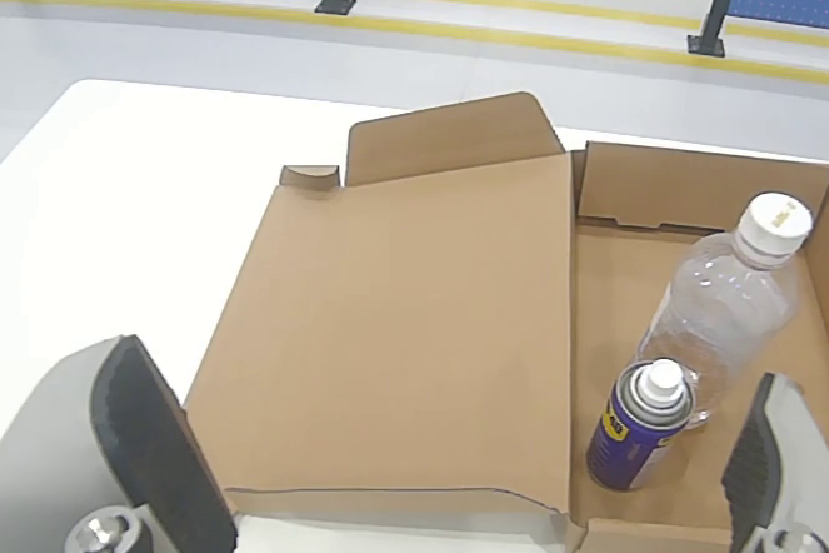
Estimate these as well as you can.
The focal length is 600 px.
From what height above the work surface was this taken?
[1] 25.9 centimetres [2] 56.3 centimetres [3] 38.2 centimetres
[3] 38.2 centimetres
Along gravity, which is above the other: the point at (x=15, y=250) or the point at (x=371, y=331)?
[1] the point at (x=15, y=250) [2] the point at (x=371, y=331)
[2] the point at (x=371, y=331)
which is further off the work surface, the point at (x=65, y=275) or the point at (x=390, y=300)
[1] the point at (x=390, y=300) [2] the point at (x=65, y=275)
[1] the point at (x=390, y=300)
